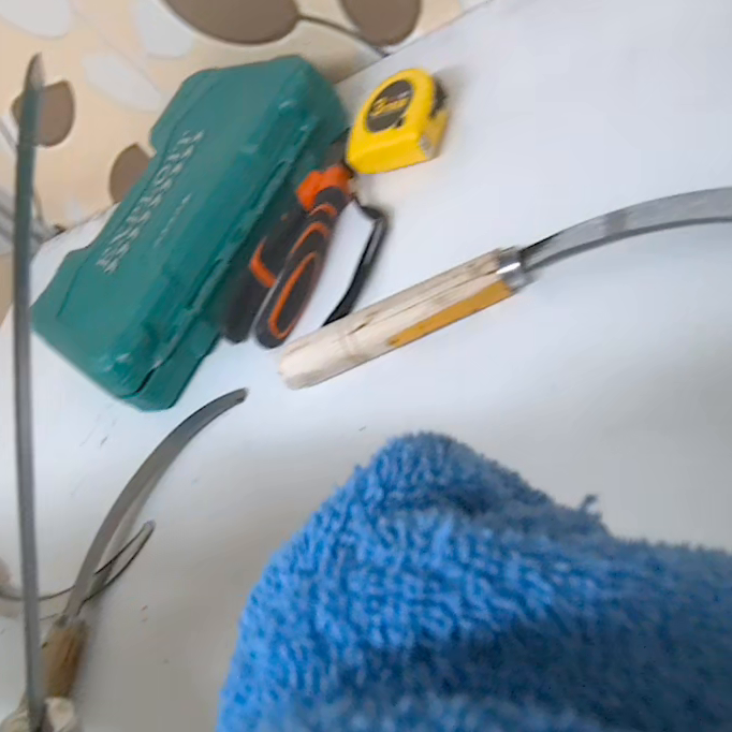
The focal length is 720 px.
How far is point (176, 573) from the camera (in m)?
0.398
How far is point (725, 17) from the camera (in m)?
0.333
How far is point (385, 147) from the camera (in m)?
0.426
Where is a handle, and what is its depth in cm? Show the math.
Location: (440, 301)
Opposite edges: (281, 373), (515, 267)
Span in the image = √((515 - 281)² + (373 - 267)²) = 257 px
Physical span ≈ 12.9 cm
Depth = focal length × physical span / span in the image = 720 × 12.9 / 257 = 36.1 cm
